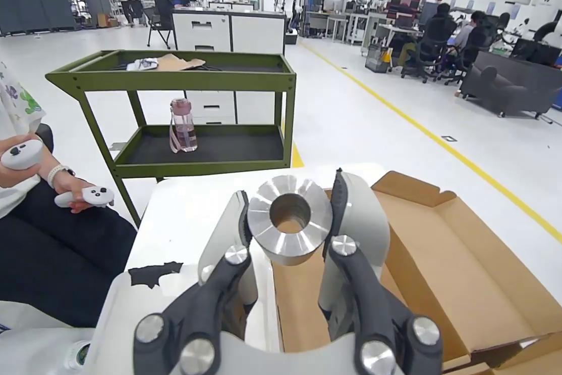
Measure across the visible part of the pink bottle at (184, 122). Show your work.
Physical size ≈ 22.3 cm
Endpoints: (184, 98), (184, 151)
Size in pixels = 151 − 98 = 53 px
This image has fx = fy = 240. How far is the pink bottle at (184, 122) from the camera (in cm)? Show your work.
Distance from the camera = focal length × physical size ÷ size in pixels = 240 × 22.3 ÷ 53 = 101.0 cm
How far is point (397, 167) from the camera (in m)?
1.695
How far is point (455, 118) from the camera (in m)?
2.466
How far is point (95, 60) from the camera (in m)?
0.758
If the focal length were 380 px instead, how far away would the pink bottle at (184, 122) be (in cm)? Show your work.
Distance from the camera = focal length × physical size ÷ size in pixels = 380 × 22.3 ÷ 53 = 159.9 cm
